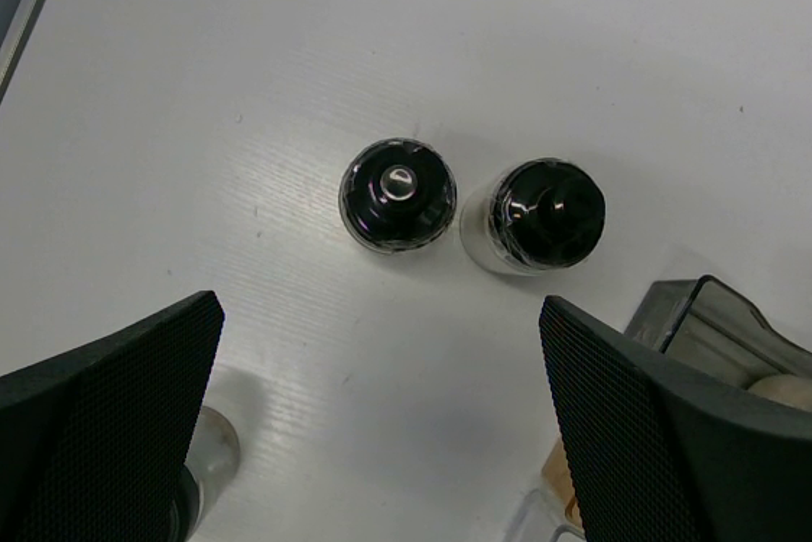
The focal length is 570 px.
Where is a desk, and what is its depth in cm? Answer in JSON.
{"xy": [517, 16], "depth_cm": 39.3}
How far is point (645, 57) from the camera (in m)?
0.395
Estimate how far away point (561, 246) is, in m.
0.269
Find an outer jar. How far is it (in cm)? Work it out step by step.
Position in the image: (399, 194)
Edge pixels: (340, 196), (455, 196)
Apparent size = 455 - 340 = 115 px
True size ~ 5.7 cm
Depth = focal length * true size / apparent size = 570 * 5.7 / 115 = 28.3 cm
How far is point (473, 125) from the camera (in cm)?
38.9
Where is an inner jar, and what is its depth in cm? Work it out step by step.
Position in the image: (546, 211)
Edge pixels: (508, 170), (556, 267)
Apparent size = sqrt((556 - 508)**2 + (267 - 170)**2) = 108 px
True size ~ 5.3 cm
Depth = focal length * true size / apparent size = 570 * 5.3 / 108 = 28.0 cm
